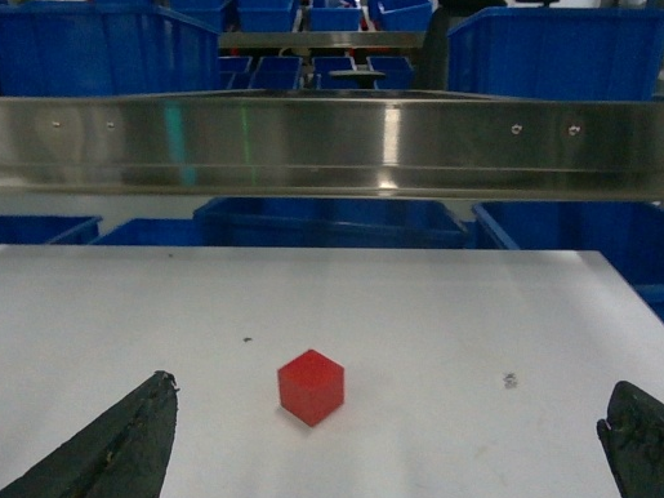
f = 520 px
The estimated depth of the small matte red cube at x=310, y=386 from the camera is 35.4 centimeters.
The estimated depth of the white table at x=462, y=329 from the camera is 46.8 centimeters.
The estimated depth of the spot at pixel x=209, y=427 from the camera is 36.4 centimeters.
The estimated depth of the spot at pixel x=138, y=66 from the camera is 99.3 centimeters.
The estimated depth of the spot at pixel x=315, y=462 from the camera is 33.5 centimeters.
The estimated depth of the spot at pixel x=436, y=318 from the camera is 48.6 centimeters.
